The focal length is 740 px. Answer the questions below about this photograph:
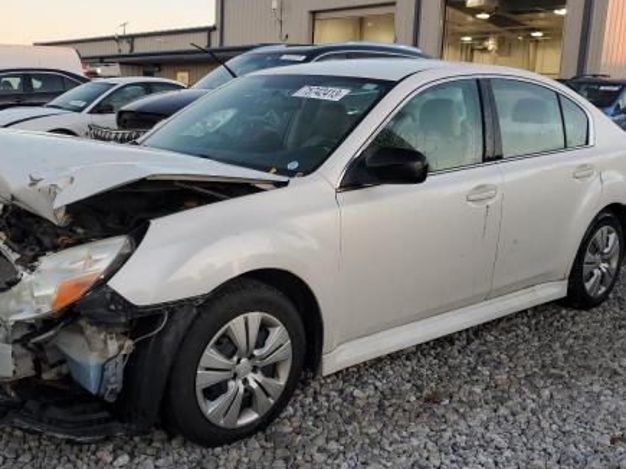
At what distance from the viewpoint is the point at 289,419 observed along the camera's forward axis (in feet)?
11.6

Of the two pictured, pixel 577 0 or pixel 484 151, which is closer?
pixel 484 151

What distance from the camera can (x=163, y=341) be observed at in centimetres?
288

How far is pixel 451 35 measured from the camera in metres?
24.6

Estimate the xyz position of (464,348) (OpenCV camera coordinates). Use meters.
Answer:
(0.92, 0.70, 4.54)

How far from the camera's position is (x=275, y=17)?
2763 centimetres

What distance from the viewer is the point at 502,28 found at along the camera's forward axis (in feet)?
89.0

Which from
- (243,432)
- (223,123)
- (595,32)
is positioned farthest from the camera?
(595,32)

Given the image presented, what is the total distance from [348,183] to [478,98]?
4.00 feet

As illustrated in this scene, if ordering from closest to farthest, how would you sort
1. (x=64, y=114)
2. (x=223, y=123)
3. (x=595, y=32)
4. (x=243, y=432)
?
(x=243, y=432)
(x=223, y=123)
(x=64, y=114)
(x=595, y=32)

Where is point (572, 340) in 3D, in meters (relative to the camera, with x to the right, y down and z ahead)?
(1.66, 0.68, 4.81)

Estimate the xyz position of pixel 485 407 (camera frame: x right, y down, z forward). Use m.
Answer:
(0.88, 0.89, 3.80)

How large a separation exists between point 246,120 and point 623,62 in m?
18.8

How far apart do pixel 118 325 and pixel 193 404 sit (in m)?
0.47

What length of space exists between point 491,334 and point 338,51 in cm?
518

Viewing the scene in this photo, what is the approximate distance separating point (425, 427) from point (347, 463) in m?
0.54

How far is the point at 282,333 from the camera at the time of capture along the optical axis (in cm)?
326

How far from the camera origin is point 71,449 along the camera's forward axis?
10.2 ft

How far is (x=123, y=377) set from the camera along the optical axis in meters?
2.89

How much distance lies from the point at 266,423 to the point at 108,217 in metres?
1.17

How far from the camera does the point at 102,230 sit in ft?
9.91

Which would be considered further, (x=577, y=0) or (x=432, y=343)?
(x=577, y=0)

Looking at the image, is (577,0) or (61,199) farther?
(577,0)
